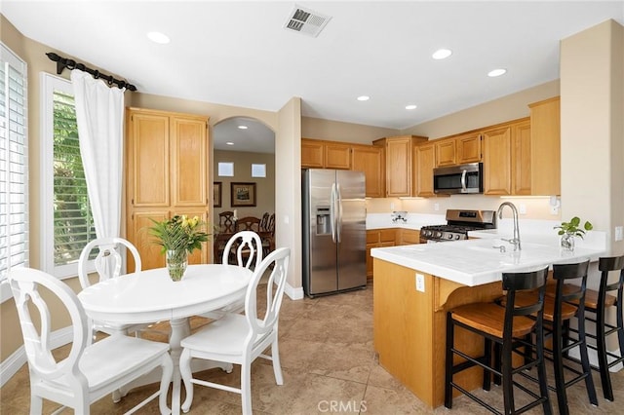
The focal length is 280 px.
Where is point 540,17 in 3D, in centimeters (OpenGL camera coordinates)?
(169, 141, -208)

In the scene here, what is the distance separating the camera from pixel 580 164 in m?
2.25

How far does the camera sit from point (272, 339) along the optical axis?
1.96 meters

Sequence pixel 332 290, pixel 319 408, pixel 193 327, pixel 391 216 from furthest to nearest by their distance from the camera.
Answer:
pixel 391 216, pixel 332 290, pixel 193 327, pixel 319 408

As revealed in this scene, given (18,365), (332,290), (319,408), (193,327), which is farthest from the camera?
(332,290)

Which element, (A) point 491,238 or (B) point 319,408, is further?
(A) point 491,238

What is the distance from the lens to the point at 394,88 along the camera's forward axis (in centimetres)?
342

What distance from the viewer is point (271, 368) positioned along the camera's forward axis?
223cm

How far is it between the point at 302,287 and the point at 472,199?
280 centimetres

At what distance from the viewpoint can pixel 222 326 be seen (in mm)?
1904

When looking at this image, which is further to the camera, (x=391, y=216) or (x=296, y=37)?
(x=391, y=216)

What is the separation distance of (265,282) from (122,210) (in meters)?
2.35

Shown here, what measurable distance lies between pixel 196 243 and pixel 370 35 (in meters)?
2.15

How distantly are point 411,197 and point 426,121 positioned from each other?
4.46 feet

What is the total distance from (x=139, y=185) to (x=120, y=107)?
33.7 inches

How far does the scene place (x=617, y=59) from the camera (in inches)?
84.7

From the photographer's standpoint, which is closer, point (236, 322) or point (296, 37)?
point (236, 322)

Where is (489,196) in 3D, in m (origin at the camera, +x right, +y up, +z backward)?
(2.47, 0.16, -3.89)

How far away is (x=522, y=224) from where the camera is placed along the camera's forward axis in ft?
11.6

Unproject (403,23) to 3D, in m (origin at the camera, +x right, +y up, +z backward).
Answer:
(0.70, 1.41, -2.15)

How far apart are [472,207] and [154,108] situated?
4607 mm

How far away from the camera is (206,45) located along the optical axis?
244 centimetres

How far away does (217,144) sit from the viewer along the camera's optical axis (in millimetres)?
7188
